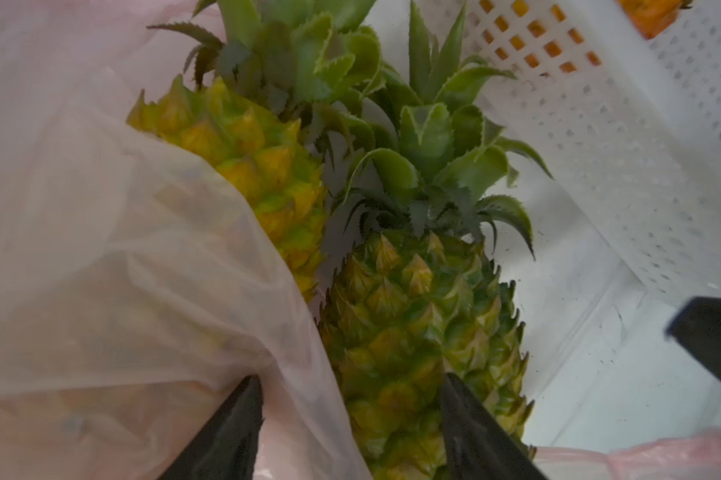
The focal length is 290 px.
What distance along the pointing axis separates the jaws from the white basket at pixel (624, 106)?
6.4 centimetres
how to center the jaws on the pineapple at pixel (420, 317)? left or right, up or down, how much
right by 2.9 centimetres, then up by 1.6 centimetres
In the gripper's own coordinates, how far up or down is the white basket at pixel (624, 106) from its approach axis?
up by 7.4 centimetres
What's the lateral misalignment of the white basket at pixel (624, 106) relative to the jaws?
right by 11.9 centimetres
